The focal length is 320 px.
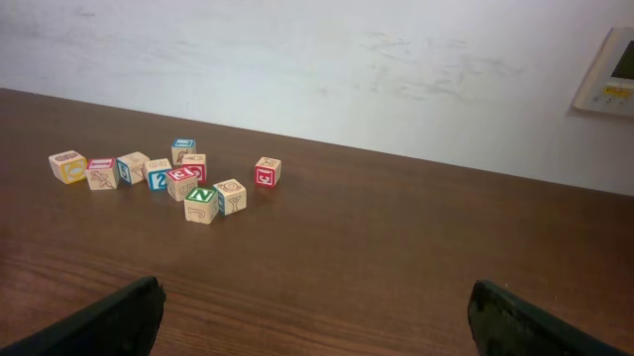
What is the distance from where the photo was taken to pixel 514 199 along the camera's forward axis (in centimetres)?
53.2

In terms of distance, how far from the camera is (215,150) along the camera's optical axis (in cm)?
54.9

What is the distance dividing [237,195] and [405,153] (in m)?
0.362

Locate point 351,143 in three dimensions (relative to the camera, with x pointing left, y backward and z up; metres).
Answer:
(-0.073, -0.632, 0.065)

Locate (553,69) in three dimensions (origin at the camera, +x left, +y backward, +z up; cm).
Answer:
(-39.0, -51.9, 17.5)

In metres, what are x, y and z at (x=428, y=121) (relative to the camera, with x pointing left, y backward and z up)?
(-0.210, -0.589, 0.102)

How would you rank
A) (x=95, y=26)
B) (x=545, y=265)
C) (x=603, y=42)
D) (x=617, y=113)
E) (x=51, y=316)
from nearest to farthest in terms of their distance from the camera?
1. (x=51, y=316)
2. (x=545, y=265)
3. (x=603, y=42)
4. (x=617, y=113)
5. (x=95, y=26)

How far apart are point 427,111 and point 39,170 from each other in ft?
1.997

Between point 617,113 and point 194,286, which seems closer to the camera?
point 194,286

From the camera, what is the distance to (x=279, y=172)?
483mm

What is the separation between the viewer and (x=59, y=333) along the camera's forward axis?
60mm

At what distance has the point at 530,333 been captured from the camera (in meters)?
0.068

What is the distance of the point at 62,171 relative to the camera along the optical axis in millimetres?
407

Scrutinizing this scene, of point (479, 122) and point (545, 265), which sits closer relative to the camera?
point (545, 265)

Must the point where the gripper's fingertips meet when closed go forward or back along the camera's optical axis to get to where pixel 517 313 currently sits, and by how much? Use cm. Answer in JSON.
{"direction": "back", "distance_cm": 2.2}

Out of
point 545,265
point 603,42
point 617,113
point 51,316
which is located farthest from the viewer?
point 617,113

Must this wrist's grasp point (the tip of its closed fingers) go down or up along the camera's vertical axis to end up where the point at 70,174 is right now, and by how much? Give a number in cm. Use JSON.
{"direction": "up", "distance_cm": 3.8}

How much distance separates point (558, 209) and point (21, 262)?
27.96 inches

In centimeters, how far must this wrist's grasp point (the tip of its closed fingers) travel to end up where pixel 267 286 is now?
23.3

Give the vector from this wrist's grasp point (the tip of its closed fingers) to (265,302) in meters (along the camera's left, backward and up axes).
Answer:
(0.044, -0.201, -0.081)

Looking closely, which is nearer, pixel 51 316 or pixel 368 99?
pixel 51 316

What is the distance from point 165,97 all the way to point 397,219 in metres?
0.507

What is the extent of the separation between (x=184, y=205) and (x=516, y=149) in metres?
0.574

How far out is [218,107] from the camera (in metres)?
0.636

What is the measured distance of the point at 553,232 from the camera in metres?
0.457

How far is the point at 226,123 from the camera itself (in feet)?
2.131

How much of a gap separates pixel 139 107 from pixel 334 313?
593 millimetres
